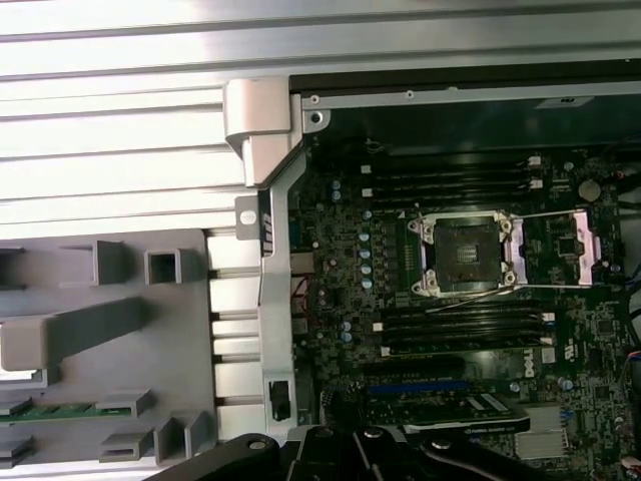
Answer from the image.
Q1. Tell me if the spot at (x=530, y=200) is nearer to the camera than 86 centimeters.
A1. yes

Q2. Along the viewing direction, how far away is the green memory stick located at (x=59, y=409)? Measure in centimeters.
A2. 35.2 centimeters

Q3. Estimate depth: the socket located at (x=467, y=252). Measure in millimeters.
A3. 353 millimeters

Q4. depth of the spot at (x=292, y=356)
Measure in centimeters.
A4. 20.4 centimeters

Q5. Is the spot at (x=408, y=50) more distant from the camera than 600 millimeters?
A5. no

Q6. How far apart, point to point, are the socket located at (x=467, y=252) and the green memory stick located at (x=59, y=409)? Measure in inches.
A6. 15.4 inches

